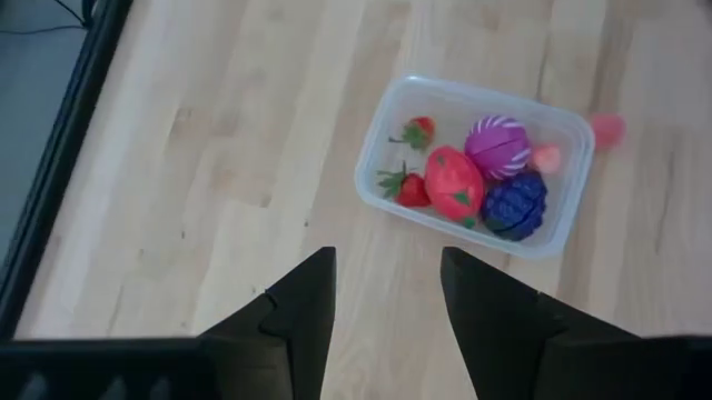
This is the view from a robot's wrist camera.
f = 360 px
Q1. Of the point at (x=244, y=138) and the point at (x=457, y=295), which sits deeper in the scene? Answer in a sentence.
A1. Between the point at (x=244, y=138) and the point at (x=457, y=295), the more distant from the lens is the point at (x=244, y=138).

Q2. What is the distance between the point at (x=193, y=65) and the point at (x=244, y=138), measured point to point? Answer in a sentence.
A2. As the crow flies, the point at (x=193, y=65) to the point at (x=244, y=138) is 11.7 centimetres.

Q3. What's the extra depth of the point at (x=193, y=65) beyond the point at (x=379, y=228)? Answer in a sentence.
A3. The distance from the camera to the point at (x=193, y=65) exceeds that to the point at (x=379, y=228) by 7.0 centimetres.

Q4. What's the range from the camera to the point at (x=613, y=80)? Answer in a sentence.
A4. The point at (x=613, y=80) lies at roughly 33.3 centimetres from the camera.

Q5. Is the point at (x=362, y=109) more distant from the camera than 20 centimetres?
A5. yes

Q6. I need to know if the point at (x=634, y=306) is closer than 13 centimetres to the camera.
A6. no

